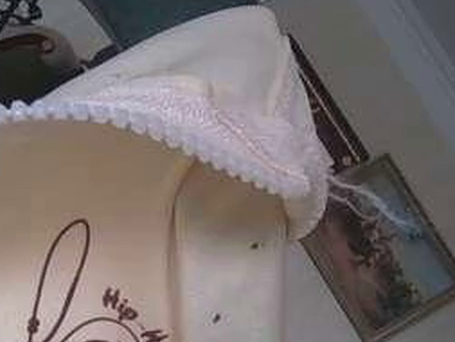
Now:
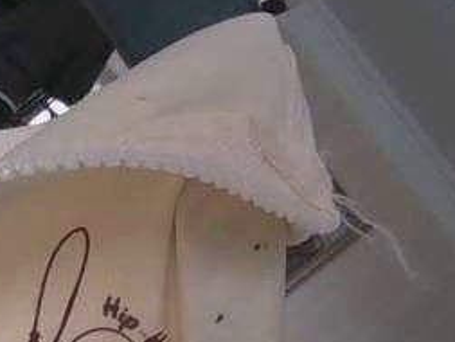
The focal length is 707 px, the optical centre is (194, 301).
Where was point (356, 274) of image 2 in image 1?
[451, 334]
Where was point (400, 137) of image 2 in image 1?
out of view
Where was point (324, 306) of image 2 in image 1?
out of view
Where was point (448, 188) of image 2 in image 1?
out of view
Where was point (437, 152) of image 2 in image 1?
out of view
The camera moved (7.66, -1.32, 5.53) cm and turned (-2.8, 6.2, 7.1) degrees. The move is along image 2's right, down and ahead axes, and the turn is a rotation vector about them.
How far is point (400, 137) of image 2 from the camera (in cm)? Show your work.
Same point in image 1: out of view, so can't triangulate
Depth by eye: about 361.1 cm
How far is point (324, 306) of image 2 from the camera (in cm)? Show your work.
Same point in image 1: out of view, so can't triangulate
Depth by eye: about 359.9 cm
